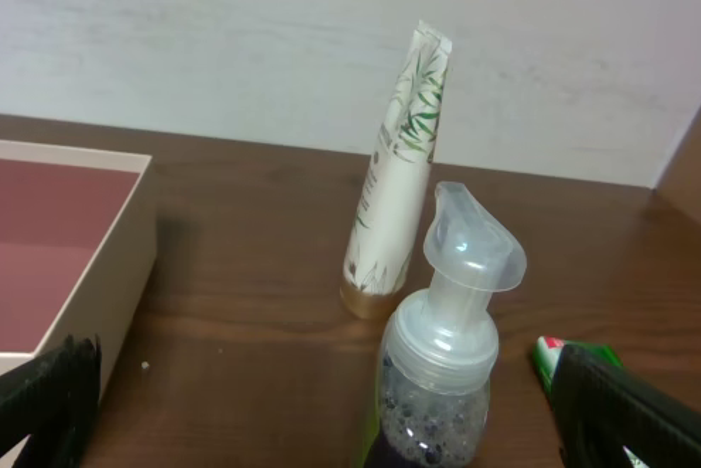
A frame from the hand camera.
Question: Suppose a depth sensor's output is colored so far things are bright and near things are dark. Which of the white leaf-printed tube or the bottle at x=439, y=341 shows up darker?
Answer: the bottle

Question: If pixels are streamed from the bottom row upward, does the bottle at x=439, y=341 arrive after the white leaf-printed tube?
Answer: no

